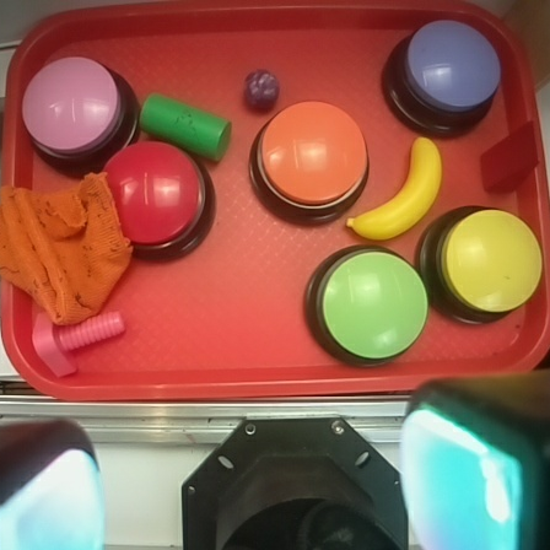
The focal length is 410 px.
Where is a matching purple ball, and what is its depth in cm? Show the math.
Location: (262, 87)
Edge pixels: (261, 69), (261, 112)
Span in pixels = 112 - 69 = 43 px
Actual span: about 2.9 cm
Depth = focal length * actual span / span in pixels = 410 * 2.9 / 43 = 27.7 cm
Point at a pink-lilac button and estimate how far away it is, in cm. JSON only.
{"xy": [70, 106], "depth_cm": 27.6}
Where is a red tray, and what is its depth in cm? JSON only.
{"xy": [278, 368], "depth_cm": 29.6}
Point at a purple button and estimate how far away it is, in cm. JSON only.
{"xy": [453, 64], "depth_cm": 28.0}
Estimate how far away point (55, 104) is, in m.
0.28
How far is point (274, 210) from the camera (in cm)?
30.1
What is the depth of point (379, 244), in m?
0.30
